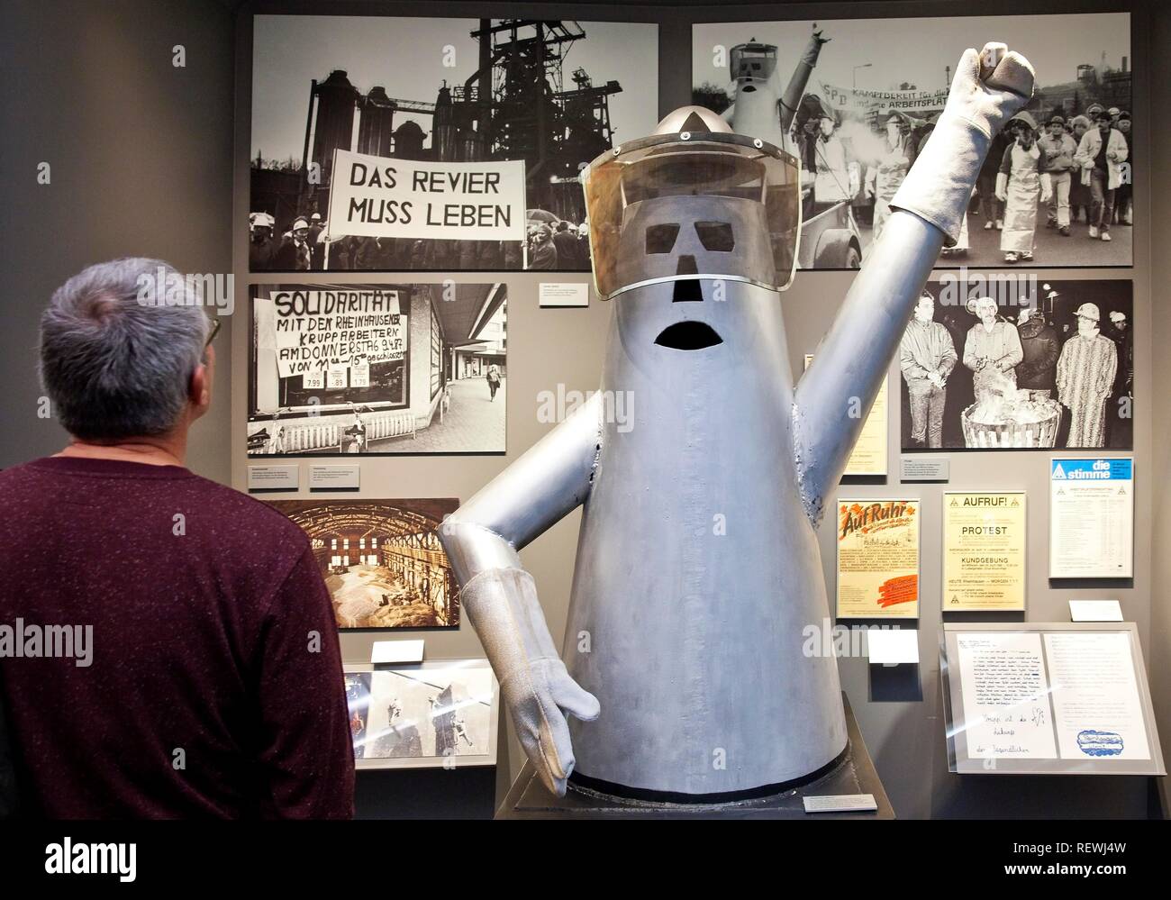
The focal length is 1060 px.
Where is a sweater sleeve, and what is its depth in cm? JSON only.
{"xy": [304, 704], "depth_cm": 140.4}
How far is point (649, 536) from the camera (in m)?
1.900
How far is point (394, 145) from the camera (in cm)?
211.5
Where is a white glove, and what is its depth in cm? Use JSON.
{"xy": [527, 669], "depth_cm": 174.5}
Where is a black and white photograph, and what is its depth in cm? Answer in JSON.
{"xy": [900, 108], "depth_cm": 213.4}
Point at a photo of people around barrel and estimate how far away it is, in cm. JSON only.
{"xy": [1019, 365], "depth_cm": 227.7}
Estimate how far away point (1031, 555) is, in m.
2.288
